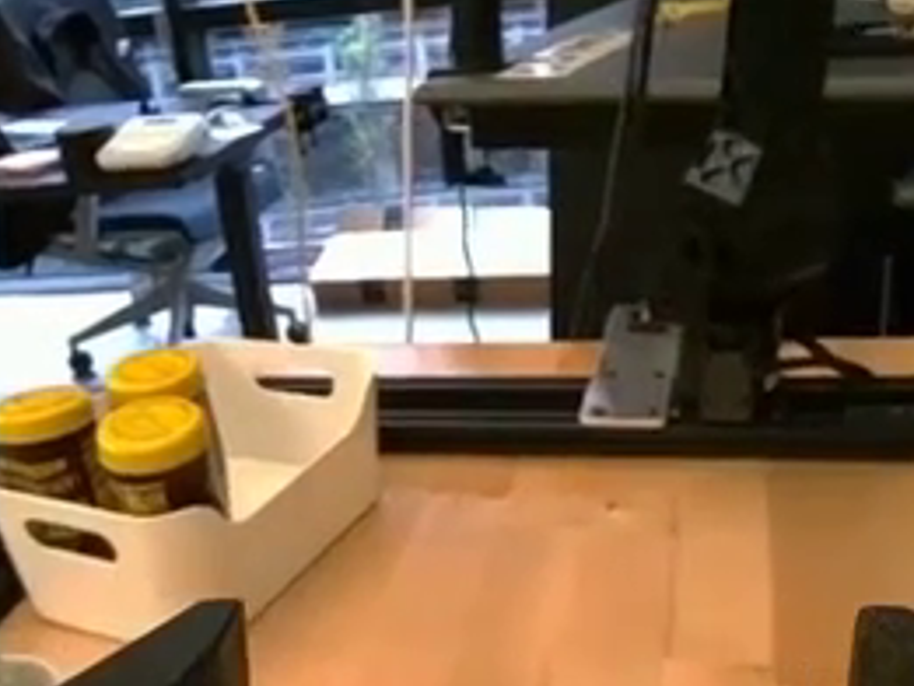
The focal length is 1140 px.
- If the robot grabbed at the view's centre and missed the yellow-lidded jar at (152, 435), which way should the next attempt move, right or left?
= left
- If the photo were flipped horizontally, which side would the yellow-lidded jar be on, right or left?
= right
